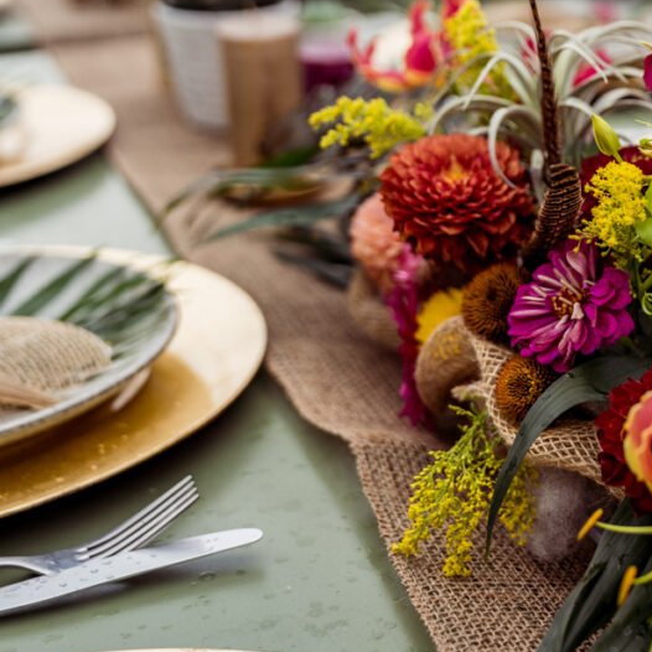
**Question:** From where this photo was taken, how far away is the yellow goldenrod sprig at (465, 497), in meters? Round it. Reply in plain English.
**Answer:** The camera is 1.1 m from the yellow goldenrod sprig at (465, 497).

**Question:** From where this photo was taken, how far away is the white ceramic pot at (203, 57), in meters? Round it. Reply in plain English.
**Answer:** The camera is 1.7 m from the white ceramic pot at (203, 57).

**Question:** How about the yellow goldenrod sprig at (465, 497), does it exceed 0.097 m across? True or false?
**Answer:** False

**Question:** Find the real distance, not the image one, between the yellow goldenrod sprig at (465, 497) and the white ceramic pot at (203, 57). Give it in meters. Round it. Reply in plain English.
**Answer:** Around 0.8 m.

